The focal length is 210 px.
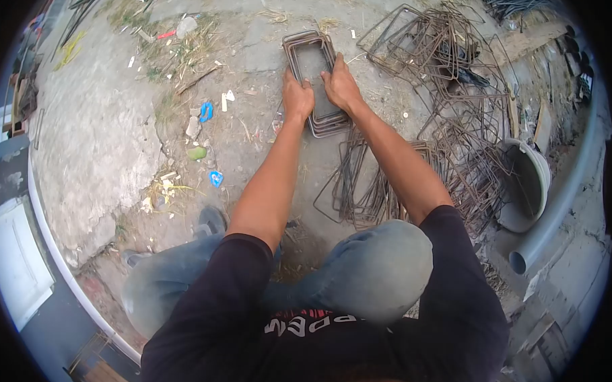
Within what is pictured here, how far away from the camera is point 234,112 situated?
541mm

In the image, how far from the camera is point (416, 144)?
537 mm

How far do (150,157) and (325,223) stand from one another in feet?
2.056

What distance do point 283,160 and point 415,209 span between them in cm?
24.2

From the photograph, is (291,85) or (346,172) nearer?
(291,85)

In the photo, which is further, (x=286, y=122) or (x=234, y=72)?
(x=234, y=72)

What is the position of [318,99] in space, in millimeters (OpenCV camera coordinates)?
(34, -244, 518)

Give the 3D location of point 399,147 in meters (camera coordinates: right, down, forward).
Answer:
(0.157, -0.072, 0.317)

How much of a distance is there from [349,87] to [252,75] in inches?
11.22

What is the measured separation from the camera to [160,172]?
1.893 feet

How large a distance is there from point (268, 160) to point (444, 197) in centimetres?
30.0

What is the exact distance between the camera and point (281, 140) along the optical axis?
379 mm

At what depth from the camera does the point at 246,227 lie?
0.292 meters

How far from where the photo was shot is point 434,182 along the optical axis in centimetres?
27.9

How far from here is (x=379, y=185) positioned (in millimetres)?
574

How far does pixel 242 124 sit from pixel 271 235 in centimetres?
37.8

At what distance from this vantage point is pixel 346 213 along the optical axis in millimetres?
576

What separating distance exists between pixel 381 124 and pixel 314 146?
239 millimetres

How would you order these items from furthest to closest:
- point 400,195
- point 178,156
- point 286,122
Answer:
point 178,156
point 286,122
point 400,195

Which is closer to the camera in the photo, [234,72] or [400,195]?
[400,195]

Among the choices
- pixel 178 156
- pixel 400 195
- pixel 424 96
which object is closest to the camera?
pixel 400 195

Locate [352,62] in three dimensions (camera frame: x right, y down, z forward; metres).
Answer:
(0.131, -0.356, 0.484)

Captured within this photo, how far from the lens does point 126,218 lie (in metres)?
0.597
